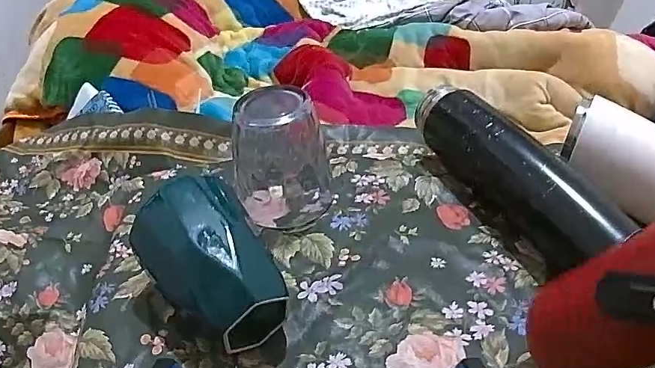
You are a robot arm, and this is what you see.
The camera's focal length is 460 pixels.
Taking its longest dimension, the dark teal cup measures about 10.1 cm.
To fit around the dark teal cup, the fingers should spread 6.0 cm.
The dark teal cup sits 22.2 cm from the camera.
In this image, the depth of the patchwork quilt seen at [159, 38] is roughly 61.8 cm.
